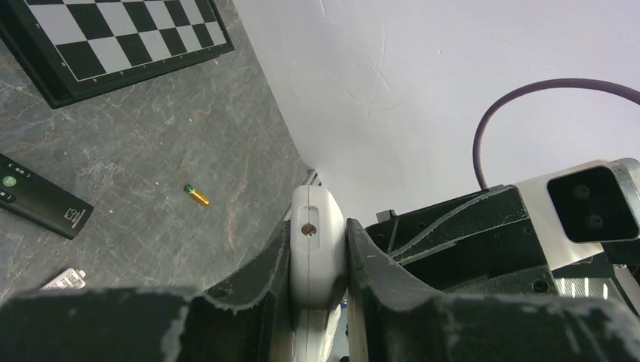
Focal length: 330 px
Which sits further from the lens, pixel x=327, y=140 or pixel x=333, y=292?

pixel x=327, y=140

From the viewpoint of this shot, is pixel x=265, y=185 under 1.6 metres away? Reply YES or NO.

YES.

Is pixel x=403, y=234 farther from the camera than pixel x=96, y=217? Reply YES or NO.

NO.

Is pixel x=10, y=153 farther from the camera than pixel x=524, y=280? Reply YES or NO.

YES.

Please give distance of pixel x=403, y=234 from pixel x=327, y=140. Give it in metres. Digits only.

0.614

